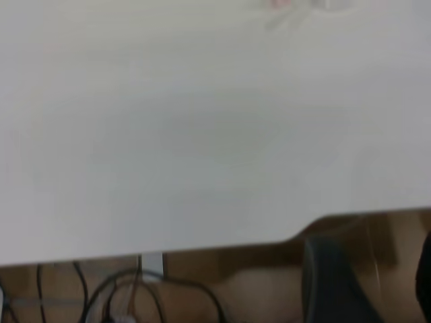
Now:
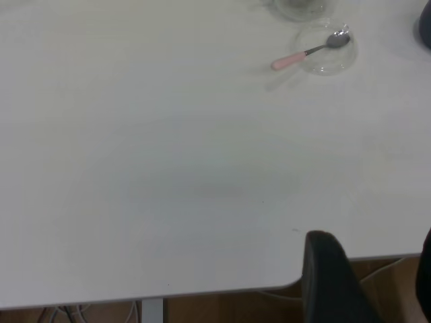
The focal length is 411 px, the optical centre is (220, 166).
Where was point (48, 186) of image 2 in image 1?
[35, 142]
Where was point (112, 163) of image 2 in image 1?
[102, 116]
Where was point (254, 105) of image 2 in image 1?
[251, 49]
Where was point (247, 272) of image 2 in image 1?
[247, 226]
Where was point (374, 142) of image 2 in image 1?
[380, 87]
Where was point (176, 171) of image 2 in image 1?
[170, 124]
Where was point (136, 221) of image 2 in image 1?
[130, 178]
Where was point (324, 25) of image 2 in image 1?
out of view
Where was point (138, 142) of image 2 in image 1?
[128, 93]
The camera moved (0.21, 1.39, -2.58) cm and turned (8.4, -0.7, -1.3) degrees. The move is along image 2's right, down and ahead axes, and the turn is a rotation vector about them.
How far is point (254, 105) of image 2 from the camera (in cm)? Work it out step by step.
Match in image 1: (251, 49)
Lens distortion: small
With the camera's turn undone = (251, 49) rotated by (-8.4, 0.7, 1.3) degrees = (257, 113)
Shift in y = 113 - 105 = 8 px, too small to triangulate
Depth: about 54.7 cm
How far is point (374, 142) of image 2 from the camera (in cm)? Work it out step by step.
Match in image 1: (380, 87)
Lens distortion: small
With the camera's turn undone = (380, 87) rotated by (-8.4, 0.7, 1.3) degrees = (384, 152)
Shift in x = 384 - 374 = 10 px
Pixels from centre = 384 - 220 = 164 px
Depth = (focal length * move right - pixels from centre * move ahead) / shift = (411 * 0.21 - 164 * (-2.58)) / 10 = (86.31 - (-423.12)) / 10 = 509.43 / 10 = 50.9 cm
